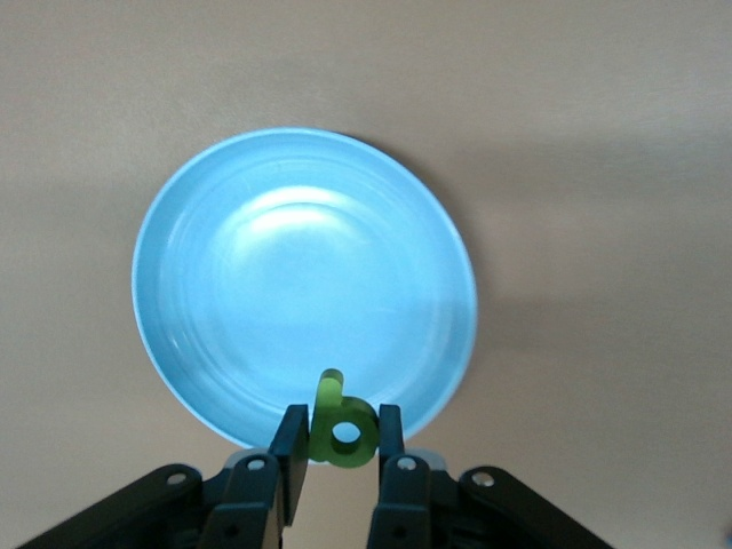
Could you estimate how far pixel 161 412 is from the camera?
31.3cm

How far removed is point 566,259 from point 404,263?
93mm

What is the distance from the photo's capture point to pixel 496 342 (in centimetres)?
27.2

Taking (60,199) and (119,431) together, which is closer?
(60,199)

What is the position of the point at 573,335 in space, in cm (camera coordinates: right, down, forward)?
(12.3, 3.4, 26.5)

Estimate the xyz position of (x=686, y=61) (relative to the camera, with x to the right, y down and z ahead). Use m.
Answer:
(0.160, -0.110, 0.222)

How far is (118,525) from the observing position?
9.3 cm

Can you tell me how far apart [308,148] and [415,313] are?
0.368ft

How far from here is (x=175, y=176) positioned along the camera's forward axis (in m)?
0.24

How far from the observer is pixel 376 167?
23.3 centimetres

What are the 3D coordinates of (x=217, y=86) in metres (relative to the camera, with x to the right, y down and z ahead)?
(-0.086, -0.109, 0.250)

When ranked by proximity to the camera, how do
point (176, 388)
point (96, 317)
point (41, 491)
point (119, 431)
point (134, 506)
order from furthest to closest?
point (41, 491), point (119, 431), point (96, 317), point (176, 388), point (134, 506)

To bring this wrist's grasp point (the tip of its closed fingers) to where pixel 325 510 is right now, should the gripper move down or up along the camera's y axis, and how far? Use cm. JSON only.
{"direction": "down", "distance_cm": 10.6}

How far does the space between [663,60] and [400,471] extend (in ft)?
0.79

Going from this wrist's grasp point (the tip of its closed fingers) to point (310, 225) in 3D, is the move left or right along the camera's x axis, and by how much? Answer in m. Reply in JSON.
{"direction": "left", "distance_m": 0.024}

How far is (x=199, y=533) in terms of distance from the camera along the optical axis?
0.11 metres

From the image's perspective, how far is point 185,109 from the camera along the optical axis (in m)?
0.26

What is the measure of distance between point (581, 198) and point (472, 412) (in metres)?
0.15

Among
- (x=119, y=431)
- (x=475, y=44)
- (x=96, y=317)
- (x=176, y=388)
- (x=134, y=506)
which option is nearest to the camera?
(x=134, y=506)

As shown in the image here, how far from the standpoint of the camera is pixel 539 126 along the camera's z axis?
0.24m

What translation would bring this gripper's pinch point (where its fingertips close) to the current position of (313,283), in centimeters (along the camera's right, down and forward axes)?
(-2.3, -6.0, 10.4)

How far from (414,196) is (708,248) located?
16.7 cm

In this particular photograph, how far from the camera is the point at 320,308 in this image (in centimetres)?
27.2

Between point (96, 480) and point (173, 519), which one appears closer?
point (173, 519)

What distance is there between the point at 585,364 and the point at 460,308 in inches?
3.61

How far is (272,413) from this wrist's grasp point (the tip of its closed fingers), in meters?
0.14
